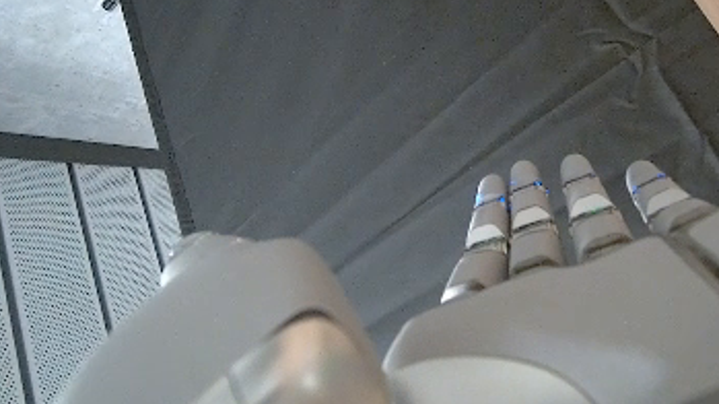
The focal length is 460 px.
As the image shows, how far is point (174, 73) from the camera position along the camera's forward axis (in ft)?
3.228

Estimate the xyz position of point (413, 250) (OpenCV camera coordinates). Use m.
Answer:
(0.079, 0.061, 0.647)

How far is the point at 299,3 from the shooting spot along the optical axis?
80.2 centimetres

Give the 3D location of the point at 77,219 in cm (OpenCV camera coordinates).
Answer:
(-78.7, 3.4, 157.3)

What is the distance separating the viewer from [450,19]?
629 mm

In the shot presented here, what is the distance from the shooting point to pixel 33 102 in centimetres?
145.6

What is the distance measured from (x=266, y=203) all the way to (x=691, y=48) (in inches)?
25.92

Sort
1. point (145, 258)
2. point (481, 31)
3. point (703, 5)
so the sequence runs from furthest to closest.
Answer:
point (145, 258) → point (481, 31) → point (703, 5)

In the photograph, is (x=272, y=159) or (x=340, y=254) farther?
(x=272, y=159)

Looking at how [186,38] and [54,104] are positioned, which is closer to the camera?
[186,38]

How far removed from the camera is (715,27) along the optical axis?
42.5cm

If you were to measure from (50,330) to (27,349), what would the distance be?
61 millimetres

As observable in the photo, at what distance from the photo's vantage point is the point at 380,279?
0.676 meters

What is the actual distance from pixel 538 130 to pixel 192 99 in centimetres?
67.0

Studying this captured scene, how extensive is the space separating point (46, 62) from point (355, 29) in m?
0.980

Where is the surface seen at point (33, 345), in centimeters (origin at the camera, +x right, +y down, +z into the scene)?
(-75.1, 30.5, 135.7)

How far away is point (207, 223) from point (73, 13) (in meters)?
0.692

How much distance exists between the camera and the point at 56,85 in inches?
56.18

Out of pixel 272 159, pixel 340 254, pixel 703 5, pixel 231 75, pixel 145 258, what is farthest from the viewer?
pixel 145 258

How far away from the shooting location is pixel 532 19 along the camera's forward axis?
0.555 meters

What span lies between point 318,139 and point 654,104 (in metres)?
0.495

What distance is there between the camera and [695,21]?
1.451ft

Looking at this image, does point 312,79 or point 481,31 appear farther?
point 312,79
